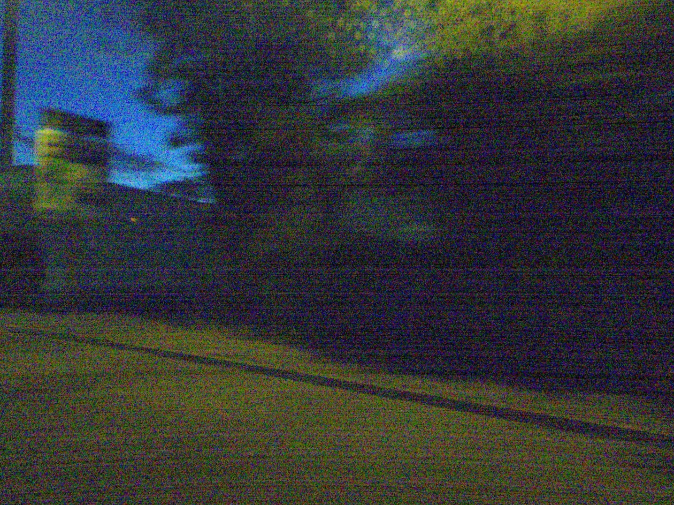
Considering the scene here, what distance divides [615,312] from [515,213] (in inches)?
75.7

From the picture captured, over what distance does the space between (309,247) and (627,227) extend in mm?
4826

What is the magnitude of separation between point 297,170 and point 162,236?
12.8m

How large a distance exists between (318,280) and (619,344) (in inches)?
177

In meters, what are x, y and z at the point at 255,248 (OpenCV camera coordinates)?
(-1.61, -0.07, 8.92)

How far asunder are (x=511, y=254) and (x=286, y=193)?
491 cm

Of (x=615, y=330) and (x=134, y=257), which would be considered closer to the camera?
(x=615, y=330)

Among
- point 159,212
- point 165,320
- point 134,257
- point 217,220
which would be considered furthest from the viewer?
point 159,212

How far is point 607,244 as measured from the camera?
5545 millimetres

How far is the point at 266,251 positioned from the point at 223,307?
1.91 metres

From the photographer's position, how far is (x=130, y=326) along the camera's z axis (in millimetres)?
9326

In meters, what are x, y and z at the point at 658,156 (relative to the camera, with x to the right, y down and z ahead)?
(3.99, -1.16, 6.05)

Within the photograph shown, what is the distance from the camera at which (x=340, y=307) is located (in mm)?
8122

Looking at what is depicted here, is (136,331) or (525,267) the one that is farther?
(136,331)

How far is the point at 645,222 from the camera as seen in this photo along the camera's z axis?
18.1 ft

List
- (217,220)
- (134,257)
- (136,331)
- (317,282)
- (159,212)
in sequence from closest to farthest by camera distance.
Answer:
(317,282) → (136,331) → (217,220) → (134,257) → (159,212)

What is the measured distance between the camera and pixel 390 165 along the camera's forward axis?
19.6ft

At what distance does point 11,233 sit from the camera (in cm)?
1401

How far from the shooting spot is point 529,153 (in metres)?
5.52

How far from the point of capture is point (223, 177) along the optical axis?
35.0 ft

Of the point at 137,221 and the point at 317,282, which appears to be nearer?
the point at 317,282

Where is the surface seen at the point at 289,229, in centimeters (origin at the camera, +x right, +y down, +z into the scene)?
(-89, -40, 847)

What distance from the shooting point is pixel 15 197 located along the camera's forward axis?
591 inches
